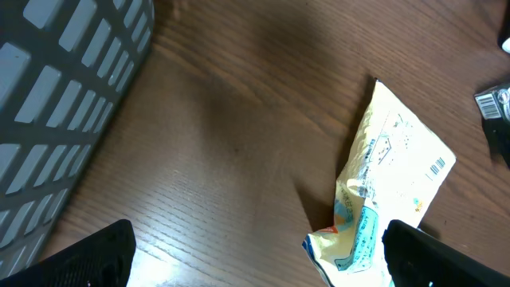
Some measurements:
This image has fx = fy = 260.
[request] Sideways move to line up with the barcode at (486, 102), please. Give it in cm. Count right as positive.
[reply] 28.1
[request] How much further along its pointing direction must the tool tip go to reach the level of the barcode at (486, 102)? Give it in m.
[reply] 0.234
